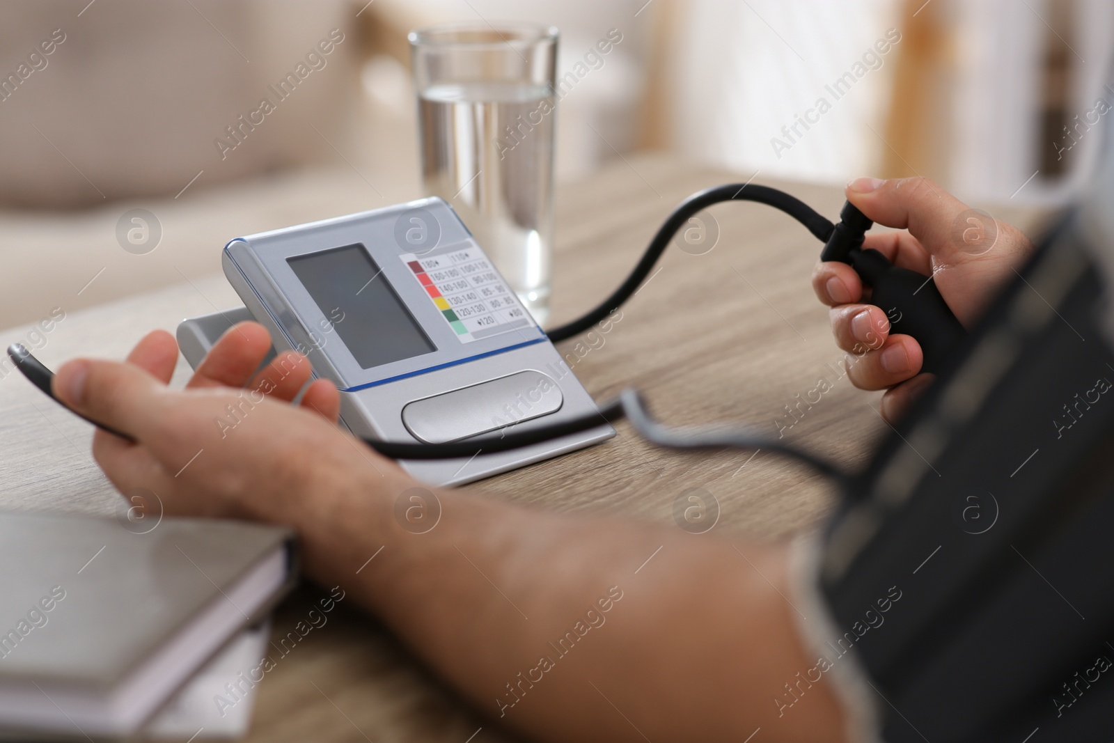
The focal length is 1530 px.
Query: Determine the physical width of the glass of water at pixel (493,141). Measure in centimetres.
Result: 5.9
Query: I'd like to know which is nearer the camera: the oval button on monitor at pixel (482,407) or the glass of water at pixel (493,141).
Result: oval button on monitor
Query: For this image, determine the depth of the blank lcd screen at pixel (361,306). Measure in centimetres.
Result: 57.9
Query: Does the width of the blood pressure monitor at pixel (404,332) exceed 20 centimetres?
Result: Nope
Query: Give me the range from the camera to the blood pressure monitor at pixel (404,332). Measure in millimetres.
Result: 580
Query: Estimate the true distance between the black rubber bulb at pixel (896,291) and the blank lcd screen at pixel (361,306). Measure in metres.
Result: 0.210
